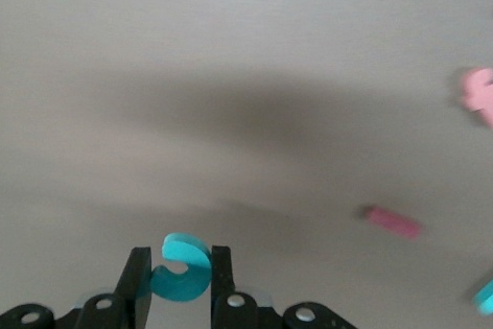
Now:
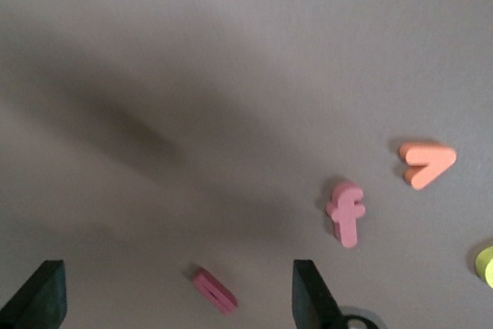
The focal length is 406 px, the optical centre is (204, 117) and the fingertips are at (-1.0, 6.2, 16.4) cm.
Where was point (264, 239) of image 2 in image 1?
[414, 157]
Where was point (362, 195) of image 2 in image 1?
out of view
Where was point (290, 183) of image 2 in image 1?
[413, 94]
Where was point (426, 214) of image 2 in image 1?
out of view
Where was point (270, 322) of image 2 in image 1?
[464, 232]
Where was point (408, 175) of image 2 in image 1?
out of view
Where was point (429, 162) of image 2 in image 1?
out of view
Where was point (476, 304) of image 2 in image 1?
out of view
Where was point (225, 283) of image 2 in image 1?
[400, 211]
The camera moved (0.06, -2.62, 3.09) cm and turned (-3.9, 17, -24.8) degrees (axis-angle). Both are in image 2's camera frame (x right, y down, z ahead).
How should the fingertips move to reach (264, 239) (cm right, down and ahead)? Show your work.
Same point in image 1: (414, 157)
Lens distortion: small
Corrected for the turn = (414, 157) rotated by (3.9, -17, 24.8) degrees = (254, 179)
Shift in y = 179 - 239 = -60 px
Pixels from centre = 179 - 117 = 62 px
Depth = (focal length * move down - pixels from centre * move ahead) / shift = (406 * (-2.62) - 62 * 3.09) / (-60) = (-1063.72 - 191.58) / (-60) = -1255.3 / (-60) = 20.9 cm
Right of the camera = (x - centre x) * depth / focal length = (264 - 204) * 20.9 / 406 = 3.1 cm
Down from the camera = (y - centre y) * depth / focal length = (239 - 117) * 20.9 / 406 = 6.3 cm
Offset = (right, down, depth) - fingertips = (3.1, 6.3, 20.9) - (-1.0, 6.2, 16.4) = (4.1, 0.1, 4.5) cm
Between the fingers? no
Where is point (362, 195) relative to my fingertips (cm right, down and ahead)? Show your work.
Same point in image 1: out of view, so can't triangulate
Estimated depth: about 19.7 cm
Right of the camera = (x - centre x) * depth / focal length = (362 - 204) * 19.7 / 406 = 7.7 cm
Down from the camera = (y - centre y) * depth / focal length = (195 - 117) * 19.7 / 406 = 3.8 cm
Offset = (right, down, depth) - fingertips = (7.7, 3.8, 19.7) - (-1.0, 6.2, 16.4) = (8.7, -2.4, 3.3) cm
Between the fingers? no
